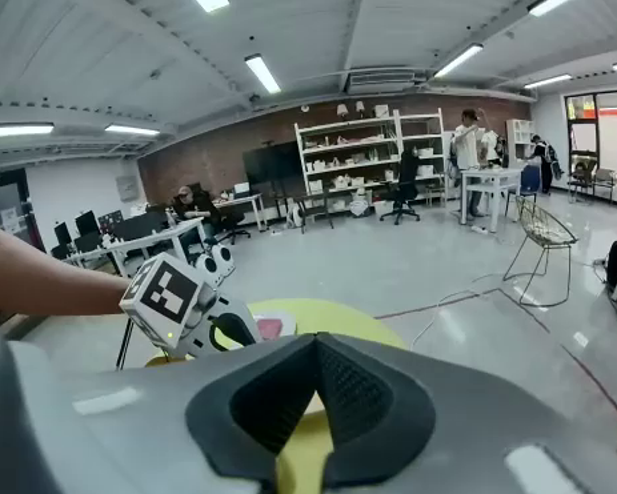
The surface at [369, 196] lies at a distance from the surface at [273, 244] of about 2.12 metres.
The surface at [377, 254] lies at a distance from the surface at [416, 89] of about 3.87 metres.
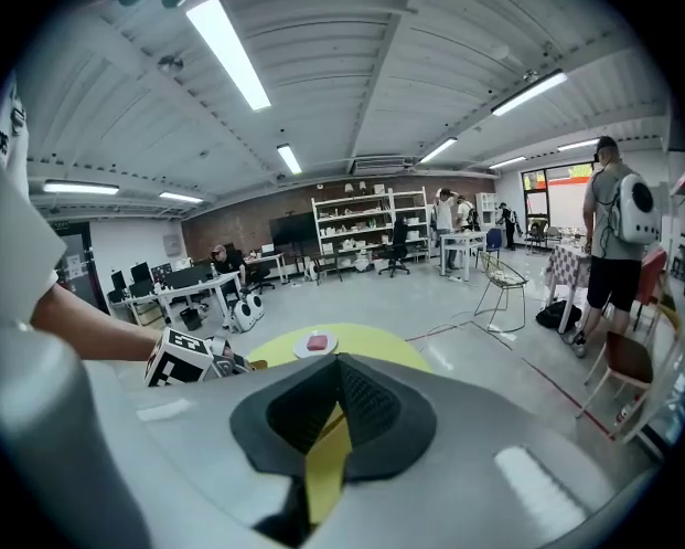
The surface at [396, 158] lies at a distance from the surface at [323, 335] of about 4.54 metres.
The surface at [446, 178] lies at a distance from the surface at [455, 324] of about 4.87 metres.
